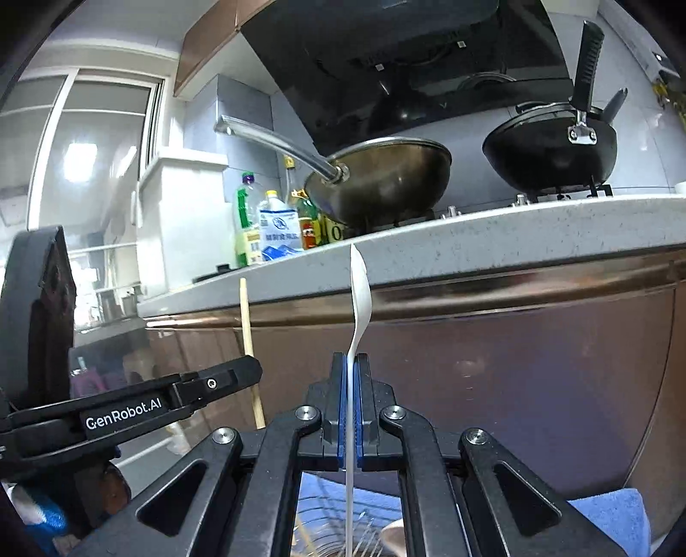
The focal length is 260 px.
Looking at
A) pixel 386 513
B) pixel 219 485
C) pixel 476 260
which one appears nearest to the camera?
pixel 219 485

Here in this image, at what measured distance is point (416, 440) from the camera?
69 mm

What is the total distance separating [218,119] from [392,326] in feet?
1.058

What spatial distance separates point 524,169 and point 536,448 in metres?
0.441

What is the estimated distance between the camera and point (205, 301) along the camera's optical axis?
0.389 meters

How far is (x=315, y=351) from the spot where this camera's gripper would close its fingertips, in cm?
17.6

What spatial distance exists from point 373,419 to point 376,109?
0.827 metres

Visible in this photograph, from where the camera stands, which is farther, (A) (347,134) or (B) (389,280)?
(A) (347,134)

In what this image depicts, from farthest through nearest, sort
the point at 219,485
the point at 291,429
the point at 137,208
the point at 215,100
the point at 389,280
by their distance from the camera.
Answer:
the point at 215,100
the point at 137,208
the point at 389,280
the point at 291,429
the point at 219,485

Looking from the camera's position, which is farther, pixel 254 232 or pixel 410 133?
pixel 410 133

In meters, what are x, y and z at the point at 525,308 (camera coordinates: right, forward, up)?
(0.147, 0.184, -0.013)

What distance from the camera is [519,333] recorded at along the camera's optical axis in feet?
0.624

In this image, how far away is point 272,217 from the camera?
0.617 metres

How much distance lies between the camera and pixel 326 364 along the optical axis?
0.963 ft

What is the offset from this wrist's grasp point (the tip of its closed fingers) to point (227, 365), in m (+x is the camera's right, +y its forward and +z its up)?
(-0.070, 0.006, -0.005)

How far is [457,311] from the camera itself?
21.4 centimetres

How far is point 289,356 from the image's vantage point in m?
0.322

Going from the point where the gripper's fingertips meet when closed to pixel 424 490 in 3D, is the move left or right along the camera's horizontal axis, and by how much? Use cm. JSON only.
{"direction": "right", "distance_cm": 1.7}

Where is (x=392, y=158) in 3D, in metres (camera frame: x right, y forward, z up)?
(0.072, 0.400, 0.225)

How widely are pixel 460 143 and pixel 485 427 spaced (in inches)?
29.44

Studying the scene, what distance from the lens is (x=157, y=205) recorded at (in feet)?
1.578

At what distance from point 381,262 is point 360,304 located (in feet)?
0.385

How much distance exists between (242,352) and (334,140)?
2.360 feet

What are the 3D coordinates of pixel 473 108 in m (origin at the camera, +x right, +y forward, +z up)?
(0.363, 0.572, 0.537)

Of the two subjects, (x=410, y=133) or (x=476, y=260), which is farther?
(x=410, y=133)

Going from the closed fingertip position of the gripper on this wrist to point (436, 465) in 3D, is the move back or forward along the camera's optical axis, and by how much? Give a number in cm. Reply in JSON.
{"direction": "back", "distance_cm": 7.1}

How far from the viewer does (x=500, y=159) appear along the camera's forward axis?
39.8 cm
